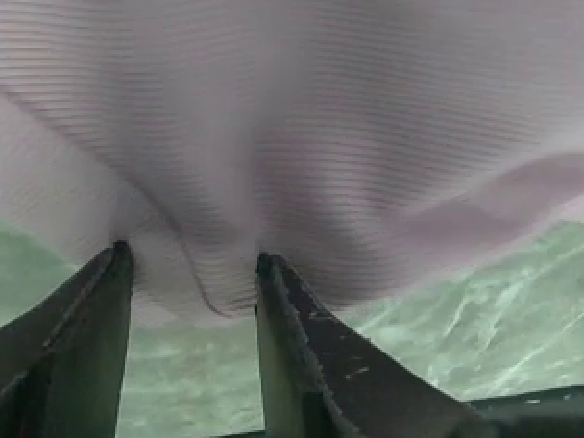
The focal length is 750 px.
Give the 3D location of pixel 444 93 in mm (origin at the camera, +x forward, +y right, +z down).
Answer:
(142, 28, -23)

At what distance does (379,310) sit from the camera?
204 millimetres

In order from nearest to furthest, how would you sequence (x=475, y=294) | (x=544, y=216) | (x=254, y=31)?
1. (x=254, y=31)
2. (x=544, y=216)
3. (x=475, y=294)

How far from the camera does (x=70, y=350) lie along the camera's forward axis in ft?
0.306

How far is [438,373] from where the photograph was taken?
0.242 m

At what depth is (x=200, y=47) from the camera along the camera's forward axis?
12.7cm

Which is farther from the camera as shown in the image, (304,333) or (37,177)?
(37,177)

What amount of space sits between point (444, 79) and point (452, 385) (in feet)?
0.452

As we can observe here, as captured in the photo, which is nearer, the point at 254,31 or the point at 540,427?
the point at 540,427

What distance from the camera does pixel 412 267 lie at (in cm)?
17.4

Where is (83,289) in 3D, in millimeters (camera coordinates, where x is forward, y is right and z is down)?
(117, -33, 11)

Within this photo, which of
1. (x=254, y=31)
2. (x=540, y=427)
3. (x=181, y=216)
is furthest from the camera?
(x=181, y=216)

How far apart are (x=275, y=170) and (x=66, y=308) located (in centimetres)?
5.6

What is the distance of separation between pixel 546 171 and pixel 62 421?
0.117 metres

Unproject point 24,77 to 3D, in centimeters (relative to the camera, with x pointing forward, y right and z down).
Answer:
(12.2, -4.5, -2.4)

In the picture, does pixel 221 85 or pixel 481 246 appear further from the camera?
pixel 481 246

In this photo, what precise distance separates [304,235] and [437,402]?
0.084 m

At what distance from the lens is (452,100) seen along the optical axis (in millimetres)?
143

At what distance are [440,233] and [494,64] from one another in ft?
0.145

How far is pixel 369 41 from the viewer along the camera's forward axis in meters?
0.133

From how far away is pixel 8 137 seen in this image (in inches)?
5.12

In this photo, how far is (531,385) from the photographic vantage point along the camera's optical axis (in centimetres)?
26.4

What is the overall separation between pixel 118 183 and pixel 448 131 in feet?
0.212
